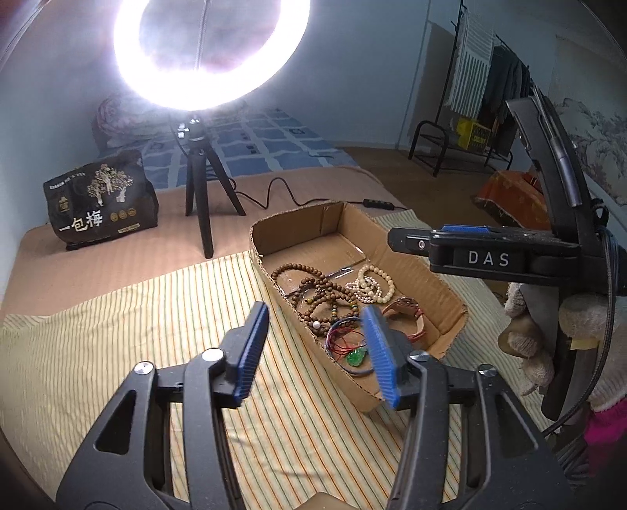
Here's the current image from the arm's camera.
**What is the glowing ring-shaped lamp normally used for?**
It is normally used to give bright, even light for filming or taking photos.

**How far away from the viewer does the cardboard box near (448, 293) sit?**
26.7 cm

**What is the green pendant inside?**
The green pendant is inside the cardboard box.

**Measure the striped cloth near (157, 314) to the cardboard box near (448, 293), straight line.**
37.2 cm

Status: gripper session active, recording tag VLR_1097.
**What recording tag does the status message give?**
The recording tag is VLR_1097.

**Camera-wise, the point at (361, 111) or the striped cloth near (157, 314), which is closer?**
the striped cloth near (157, 314)

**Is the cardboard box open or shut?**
Open

